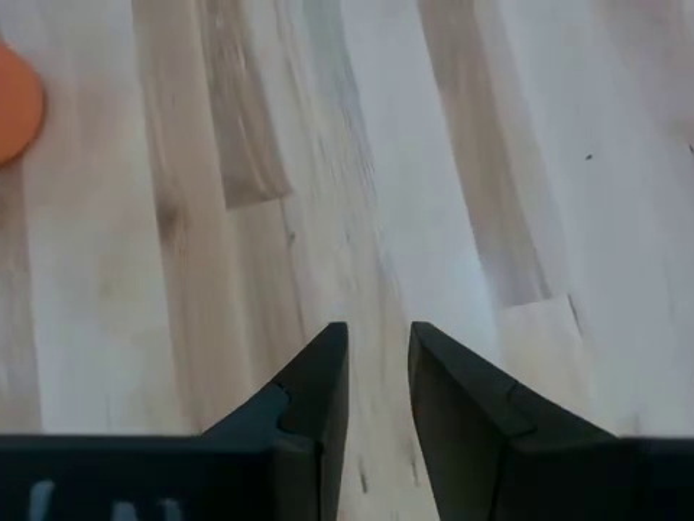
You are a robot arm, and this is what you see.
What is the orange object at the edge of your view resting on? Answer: On the wooden surface.
What distance separates the wooden table seen at (446, 172) from the point at (80, 398), in inches? Answer: roughly 9.6 inches
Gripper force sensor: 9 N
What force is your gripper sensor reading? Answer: 9 N.
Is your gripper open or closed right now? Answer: My gripper is open, with a gap between its fingers.
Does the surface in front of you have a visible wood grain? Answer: Yes, it has a visible wood grain.
